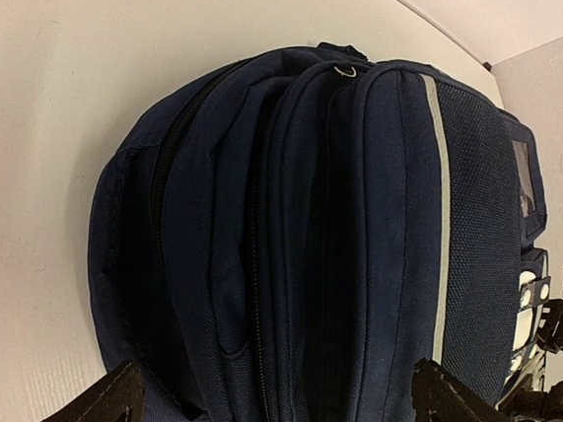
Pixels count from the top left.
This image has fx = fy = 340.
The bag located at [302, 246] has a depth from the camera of 13 centimetres.
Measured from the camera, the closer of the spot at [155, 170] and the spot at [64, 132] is the spot at [155, 170].
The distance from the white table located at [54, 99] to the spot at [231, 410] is 22 centimetres.
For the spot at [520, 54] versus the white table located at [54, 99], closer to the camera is the white table located at [54, 99].
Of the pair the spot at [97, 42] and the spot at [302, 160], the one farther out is the spot at [97, 42].
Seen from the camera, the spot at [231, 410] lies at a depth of 12 centimetres.
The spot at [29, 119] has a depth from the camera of 18 centimetres.
